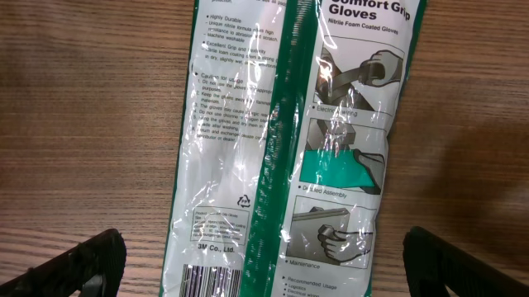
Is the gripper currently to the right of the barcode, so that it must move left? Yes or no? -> yes
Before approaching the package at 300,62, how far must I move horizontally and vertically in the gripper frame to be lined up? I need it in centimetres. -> right: 2.1, then up: 4.9
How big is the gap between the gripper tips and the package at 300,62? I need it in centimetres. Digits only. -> 10.5
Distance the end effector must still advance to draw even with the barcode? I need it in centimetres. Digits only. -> 4.2
